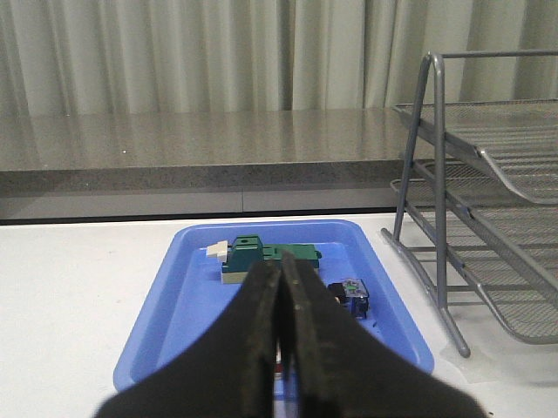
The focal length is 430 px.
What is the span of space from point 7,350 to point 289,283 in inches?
17.67

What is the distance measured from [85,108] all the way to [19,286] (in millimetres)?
797

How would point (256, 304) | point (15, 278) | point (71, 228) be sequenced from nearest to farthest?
1. point (256, 304)
2. point (15, 278)
3. point (71, 228)

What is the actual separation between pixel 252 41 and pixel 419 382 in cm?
123.1

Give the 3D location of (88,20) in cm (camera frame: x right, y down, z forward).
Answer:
(-51.2, -45.3, 115.4)

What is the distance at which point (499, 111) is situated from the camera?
2.104 feet

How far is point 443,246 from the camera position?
1.449ft

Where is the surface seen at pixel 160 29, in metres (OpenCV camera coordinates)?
(-0.325, -0.440, 1.178)

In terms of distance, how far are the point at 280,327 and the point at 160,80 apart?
4.023 ft

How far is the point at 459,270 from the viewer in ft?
1.384

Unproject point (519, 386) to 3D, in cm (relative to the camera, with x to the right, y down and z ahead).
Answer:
(20.6, 16.9, 37.0)

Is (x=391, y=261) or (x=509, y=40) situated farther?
(x=509, y=40)

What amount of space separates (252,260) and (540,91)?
1123 millimetres

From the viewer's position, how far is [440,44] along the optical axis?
48.05 inches

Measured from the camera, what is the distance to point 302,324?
8.1 cm

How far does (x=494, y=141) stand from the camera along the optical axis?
0.539 metres

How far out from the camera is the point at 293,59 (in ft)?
3.965

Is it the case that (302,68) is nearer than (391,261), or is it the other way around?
(391,261)

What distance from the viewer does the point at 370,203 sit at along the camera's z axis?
29.17 inches

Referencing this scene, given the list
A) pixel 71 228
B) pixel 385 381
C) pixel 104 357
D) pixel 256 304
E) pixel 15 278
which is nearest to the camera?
pixel 385 381

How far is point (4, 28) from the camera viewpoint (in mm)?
1144

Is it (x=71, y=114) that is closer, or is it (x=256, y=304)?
(x=256, y=304)
